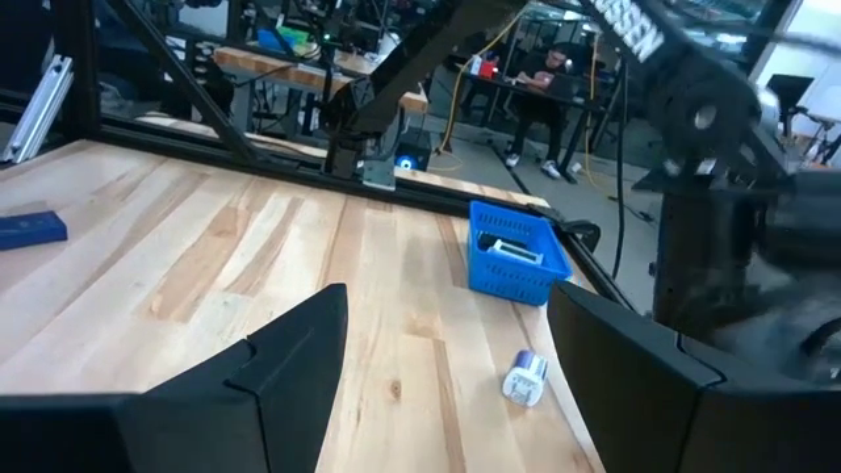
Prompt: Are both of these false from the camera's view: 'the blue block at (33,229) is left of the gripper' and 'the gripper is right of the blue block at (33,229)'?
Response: no

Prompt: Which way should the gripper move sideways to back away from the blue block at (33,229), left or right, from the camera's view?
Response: right

